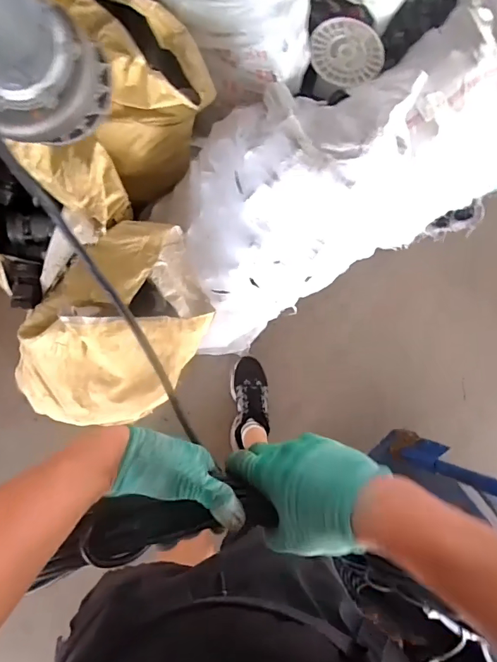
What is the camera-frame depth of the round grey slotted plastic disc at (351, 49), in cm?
120.4
